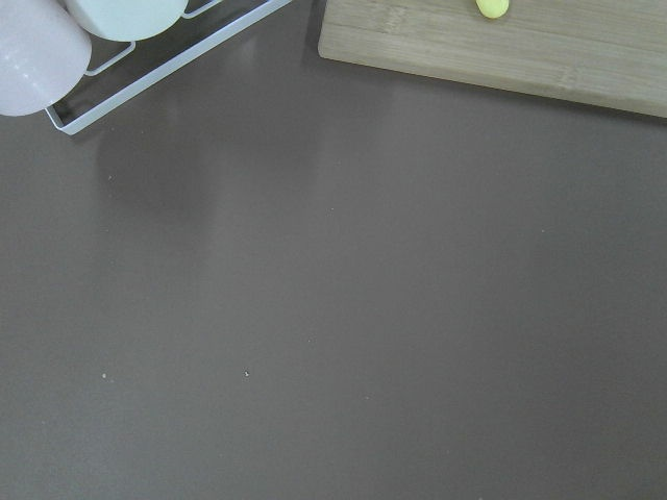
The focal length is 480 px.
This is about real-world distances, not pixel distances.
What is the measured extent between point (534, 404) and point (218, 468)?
24.1cm

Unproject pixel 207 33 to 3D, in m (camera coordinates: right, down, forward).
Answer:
(-0.099, -0.173, 0.382)

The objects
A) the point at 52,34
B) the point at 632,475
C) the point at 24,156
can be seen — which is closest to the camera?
the point at 52,34

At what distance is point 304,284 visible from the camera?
371mm

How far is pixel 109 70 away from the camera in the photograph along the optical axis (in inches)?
15.08

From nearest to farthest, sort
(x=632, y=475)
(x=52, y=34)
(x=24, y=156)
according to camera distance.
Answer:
(x=52, y=34), (x=632, y=475), (x=24, y=156)

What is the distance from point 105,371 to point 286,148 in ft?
0.726

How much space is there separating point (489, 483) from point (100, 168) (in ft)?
1.255

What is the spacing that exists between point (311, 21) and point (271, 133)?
0.095m

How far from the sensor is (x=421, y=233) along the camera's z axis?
369 mm

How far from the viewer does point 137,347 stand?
0.373m

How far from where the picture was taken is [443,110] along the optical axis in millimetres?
374

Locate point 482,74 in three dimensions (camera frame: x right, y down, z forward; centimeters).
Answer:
(11.0, -13.3, 36.2)

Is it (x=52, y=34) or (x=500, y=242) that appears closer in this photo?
(x=52, y=34)

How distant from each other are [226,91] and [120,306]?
0.188 metres

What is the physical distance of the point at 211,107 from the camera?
1.250 feet

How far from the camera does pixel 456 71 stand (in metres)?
0.363

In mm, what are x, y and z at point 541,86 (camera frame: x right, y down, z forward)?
(154, -124, 361)

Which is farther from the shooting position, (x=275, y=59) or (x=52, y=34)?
(x=275, y=59)

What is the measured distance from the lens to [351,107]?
0.377 meters

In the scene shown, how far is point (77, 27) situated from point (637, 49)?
38.5 centimetres

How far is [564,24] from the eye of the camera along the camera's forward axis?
1.181 ft

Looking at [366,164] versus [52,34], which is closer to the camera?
[52,34]
